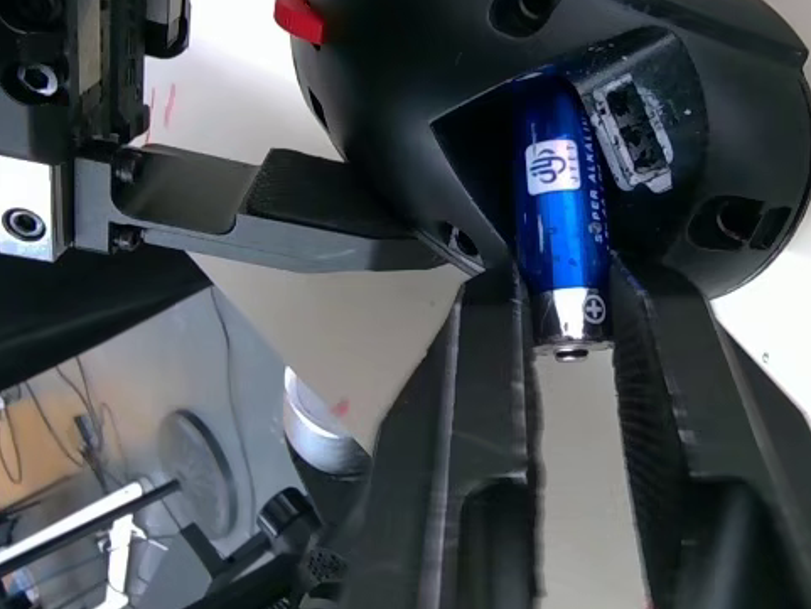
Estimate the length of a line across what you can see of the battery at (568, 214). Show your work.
Actual size ~ 1.3 cm
Edge pixels: (516, 217), (606, 212)
Apparent size = sqrt((606 - 516)**2 + (217 - 212)**2) = 90 px
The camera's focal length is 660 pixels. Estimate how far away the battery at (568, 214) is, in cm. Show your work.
Distance from the camera = focal length * actual size / apparent size = 660 * 1.3 / 90 = 9.5 cm
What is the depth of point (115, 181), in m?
0.110
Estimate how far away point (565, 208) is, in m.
0.096
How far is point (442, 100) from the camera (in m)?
0.100
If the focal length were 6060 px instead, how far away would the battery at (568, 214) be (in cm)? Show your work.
Distance from the camera = focal length * actual size / apparent size = 6060 * 1.3 / 90 = 87.5 cm
